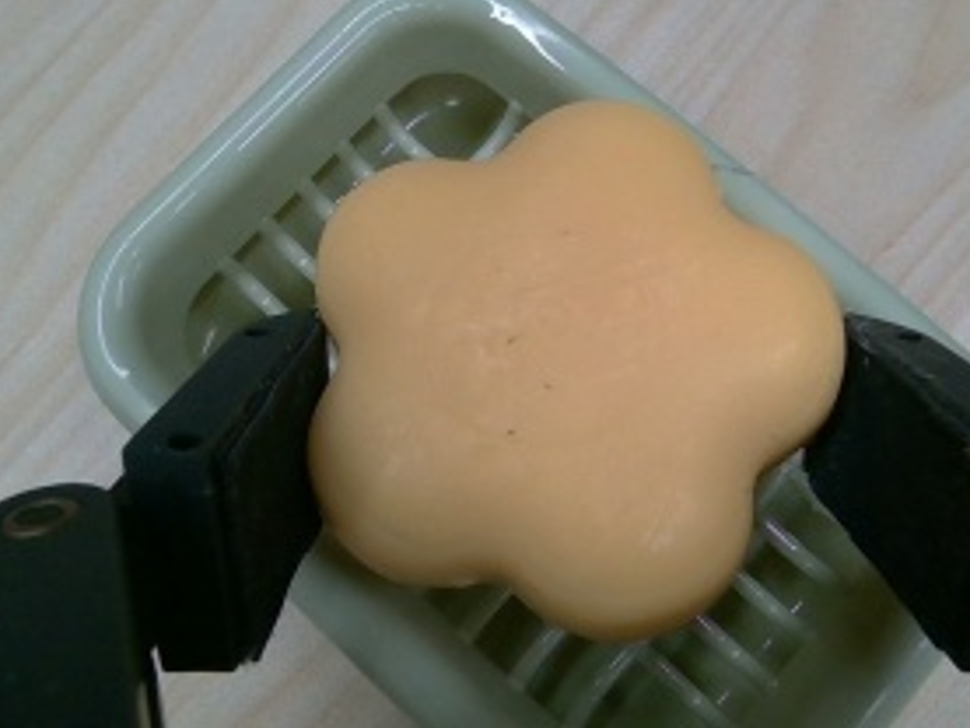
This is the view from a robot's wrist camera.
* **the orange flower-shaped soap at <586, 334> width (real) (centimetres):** 6
